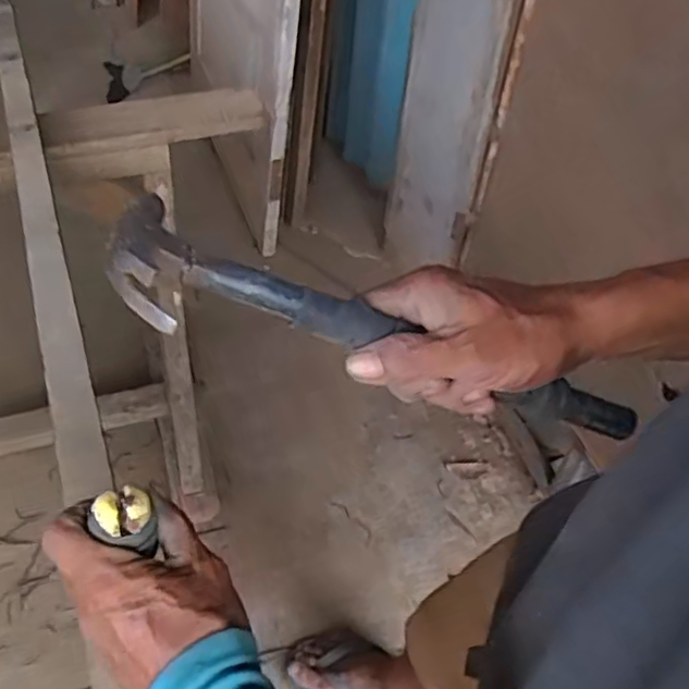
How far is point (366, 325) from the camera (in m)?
0.377
